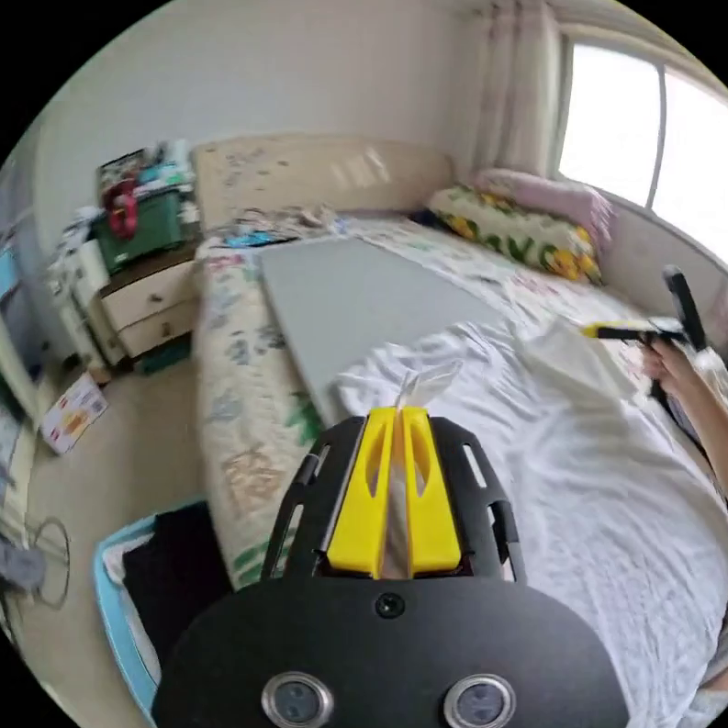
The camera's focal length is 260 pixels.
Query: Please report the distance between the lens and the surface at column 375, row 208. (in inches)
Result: The surface at column 375, row 208 sits about 101.4 inches away.
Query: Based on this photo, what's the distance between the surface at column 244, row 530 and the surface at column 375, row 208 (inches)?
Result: Just about 117.7 inches.
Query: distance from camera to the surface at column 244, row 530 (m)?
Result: 0.298 metres.
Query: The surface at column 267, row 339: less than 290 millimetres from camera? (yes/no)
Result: no
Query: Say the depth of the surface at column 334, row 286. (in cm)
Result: I'd say 88.3 centimetres.
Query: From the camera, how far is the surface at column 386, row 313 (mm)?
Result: Around 722 millimetres.
